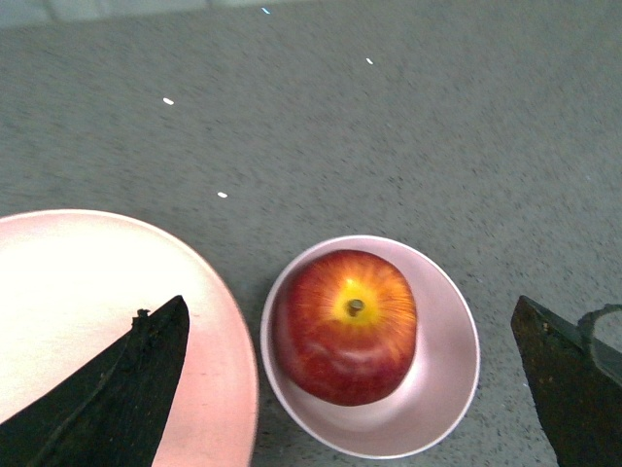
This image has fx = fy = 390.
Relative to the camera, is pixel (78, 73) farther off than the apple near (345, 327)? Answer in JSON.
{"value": true}
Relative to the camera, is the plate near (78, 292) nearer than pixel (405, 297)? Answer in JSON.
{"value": false}
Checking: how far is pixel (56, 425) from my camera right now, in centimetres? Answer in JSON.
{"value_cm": 6.0}
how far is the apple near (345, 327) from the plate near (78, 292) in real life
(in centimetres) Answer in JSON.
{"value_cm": 16.9}
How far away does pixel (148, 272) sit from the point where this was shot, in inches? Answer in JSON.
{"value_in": 9.5}
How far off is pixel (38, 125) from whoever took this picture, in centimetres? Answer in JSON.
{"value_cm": 30.1}
